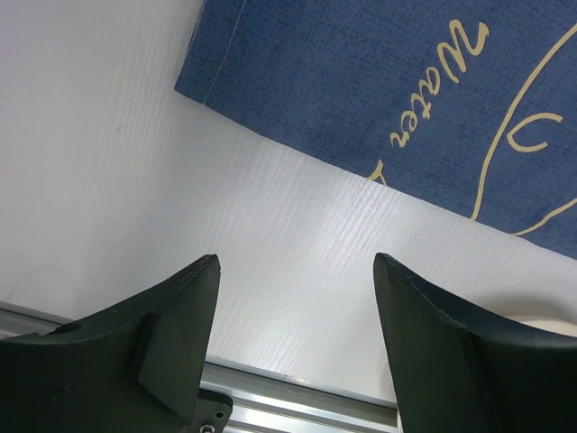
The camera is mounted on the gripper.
closer to camera (the spot at (303, 226) vs the spot at (148, 78)): The spot at (148, 78).
depth reading for the spot at (423, 375): 9.0 centimetres.
estimated depth of the spot at (277, 192): 24.7 centimetres.
how much farther the spot at (338, 258) is than the spot at (325, 144): 4.0 centimetres.
the spot at (37, 225) depth (from camera): 24.2 centimetres.
spatial distance the spot at (423, 375) to the spot at (277, 192): 17.3 centimetres.
